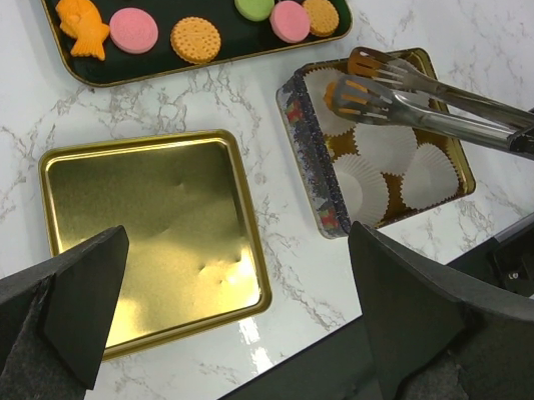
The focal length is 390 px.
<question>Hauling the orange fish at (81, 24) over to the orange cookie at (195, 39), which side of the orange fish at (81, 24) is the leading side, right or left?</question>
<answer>Right</answer>
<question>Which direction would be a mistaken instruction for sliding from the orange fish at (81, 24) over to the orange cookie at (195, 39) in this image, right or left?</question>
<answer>Left</answer>
